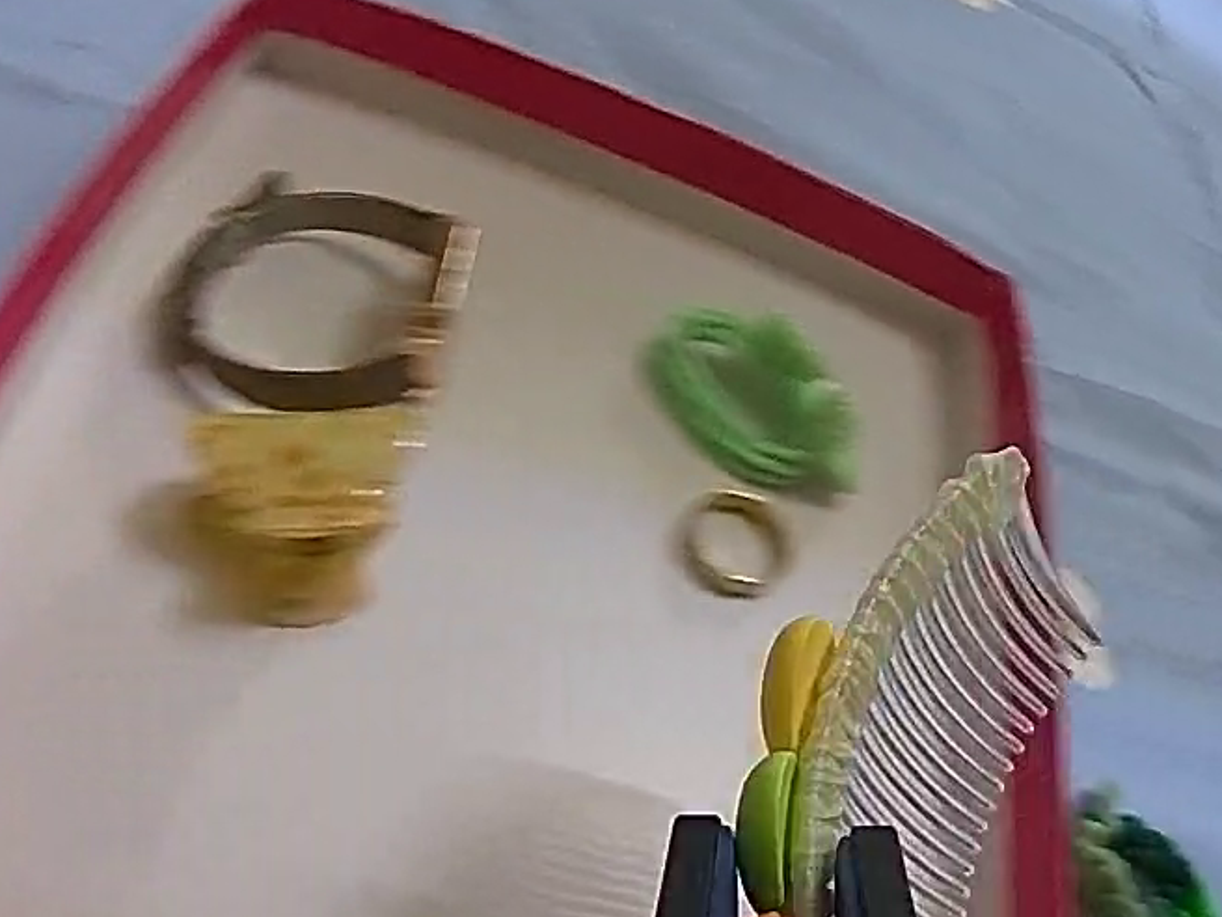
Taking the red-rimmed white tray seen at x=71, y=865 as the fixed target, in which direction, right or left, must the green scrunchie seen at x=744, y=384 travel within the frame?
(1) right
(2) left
2
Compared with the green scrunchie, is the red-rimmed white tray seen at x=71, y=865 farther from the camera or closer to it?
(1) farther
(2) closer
2
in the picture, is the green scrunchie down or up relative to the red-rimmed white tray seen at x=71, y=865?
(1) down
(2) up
2
